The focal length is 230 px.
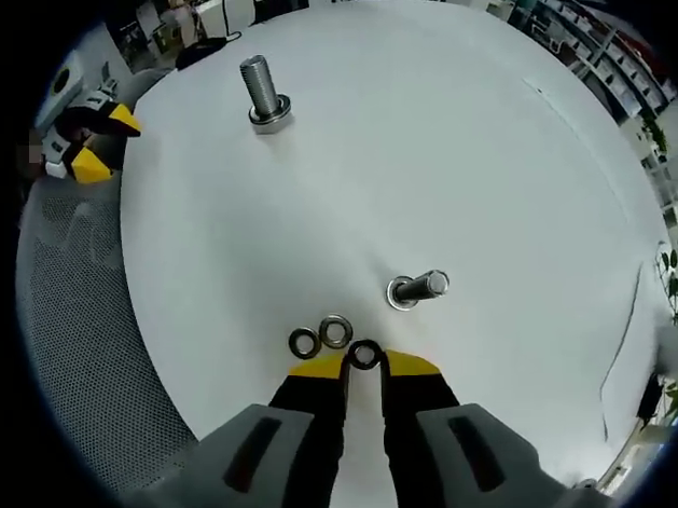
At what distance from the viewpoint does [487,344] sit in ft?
0.387

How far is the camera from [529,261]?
128 mm

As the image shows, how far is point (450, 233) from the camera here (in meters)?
0.137

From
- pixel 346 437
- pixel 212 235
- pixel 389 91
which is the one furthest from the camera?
pixel 389 91

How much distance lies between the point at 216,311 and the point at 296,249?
0.071 m

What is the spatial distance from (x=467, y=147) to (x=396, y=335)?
0.159 m

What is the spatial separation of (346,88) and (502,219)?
0.182 m

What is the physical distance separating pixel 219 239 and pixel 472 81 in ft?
1.041

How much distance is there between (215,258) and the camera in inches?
5.65

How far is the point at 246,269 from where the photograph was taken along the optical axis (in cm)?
14.0

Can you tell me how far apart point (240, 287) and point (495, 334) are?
17.2 cm

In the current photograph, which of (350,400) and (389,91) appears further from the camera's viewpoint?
(389,91)

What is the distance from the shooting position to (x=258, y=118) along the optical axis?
153 millimetres

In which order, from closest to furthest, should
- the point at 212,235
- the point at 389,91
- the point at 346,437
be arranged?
the point at 346,437, the point at 212,235, the point at 389,91

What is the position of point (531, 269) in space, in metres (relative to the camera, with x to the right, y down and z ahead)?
(0.146, 0.012, 0.127)

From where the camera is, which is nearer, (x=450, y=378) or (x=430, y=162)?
(x=450, y=378)

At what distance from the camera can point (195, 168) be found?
0.166 meters

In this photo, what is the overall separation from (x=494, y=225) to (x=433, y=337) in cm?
9.1

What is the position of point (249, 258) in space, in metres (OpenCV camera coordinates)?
(-0.059, 0.003, 0.142)

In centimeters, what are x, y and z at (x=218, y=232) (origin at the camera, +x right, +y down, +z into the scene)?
(-8.8, -1.5, 14.8)

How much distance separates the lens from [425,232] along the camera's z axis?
139mm

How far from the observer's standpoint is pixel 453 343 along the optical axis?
4.75 inches

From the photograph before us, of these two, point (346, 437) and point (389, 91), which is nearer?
point (346, 437)
